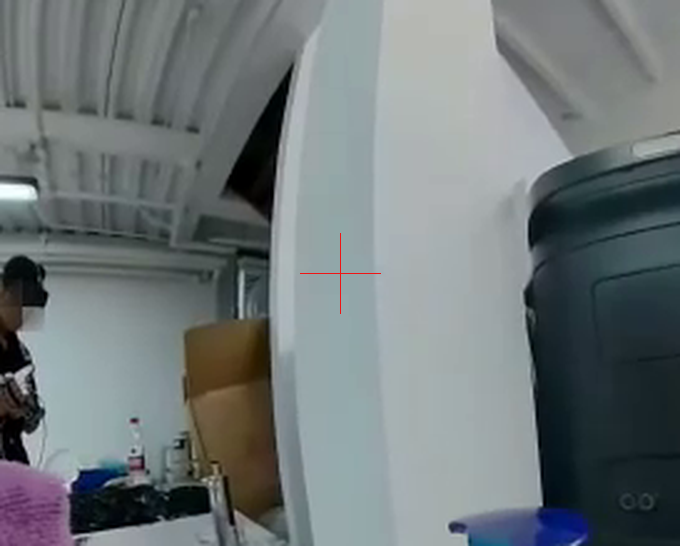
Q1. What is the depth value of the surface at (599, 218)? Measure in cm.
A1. 45.5 centimetres

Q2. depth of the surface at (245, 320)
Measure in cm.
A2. 141.3 centimetres

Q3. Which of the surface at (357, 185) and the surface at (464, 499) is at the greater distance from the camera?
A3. The surface at (357, 185)

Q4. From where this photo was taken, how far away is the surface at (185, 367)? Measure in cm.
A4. 133.7 centimetres

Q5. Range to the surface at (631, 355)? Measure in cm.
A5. 37.1 centimetres

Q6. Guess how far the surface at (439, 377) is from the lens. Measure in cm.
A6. 36.4 centimetres

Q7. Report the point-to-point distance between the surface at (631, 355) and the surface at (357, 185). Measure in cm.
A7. 38.8 centimetres

